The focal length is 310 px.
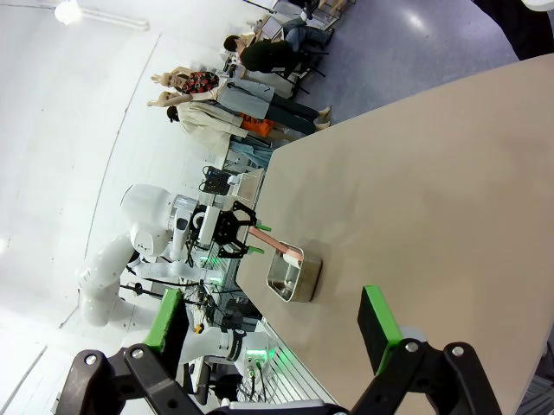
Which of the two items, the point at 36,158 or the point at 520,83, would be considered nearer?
the point at 520,83

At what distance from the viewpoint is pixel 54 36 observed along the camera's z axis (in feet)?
12.589

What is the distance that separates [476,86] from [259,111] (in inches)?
96.53

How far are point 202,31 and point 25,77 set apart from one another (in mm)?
3237

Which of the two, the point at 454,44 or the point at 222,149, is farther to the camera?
the point at 222,149

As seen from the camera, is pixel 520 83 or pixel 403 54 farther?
pixel 403 54

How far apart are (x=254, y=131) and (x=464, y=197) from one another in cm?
280.0

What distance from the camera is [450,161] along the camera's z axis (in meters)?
0.430

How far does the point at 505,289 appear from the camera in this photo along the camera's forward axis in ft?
0.958

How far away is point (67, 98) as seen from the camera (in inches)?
162.10

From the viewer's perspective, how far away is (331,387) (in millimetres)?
521

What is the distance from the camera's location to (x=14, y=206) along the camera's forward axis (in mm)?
3930

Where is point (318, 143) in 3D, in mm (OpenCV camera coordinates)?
(119, -205, 921)

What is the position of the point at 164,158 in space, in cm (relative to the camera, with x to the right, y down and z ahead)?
(-184.2, -85.4, 480.2)

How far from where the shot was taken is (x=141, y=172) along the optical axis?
4.716m

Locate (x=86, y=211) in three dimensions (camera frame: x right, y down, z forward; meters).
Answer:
(-3.111, -0.003, 4.444)

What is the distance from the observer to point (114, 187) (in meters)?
4.589

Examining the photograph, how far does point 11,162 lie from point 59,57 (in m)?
1.949

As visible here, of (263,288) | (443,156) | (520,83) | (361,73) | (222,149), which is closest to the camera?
(520,83)

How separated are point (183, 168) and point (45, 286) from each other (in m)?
3.200

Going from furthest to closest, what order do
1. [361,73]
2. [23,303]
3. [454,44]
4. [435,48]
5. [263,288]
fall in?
1. [23,303]
2. [361,73]
3. [435,48]
4. [454,44]
5. [263,288]

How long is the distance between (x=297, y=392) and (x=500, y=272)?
2.550 feet

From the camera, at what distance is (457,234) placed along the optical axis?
38.5cm
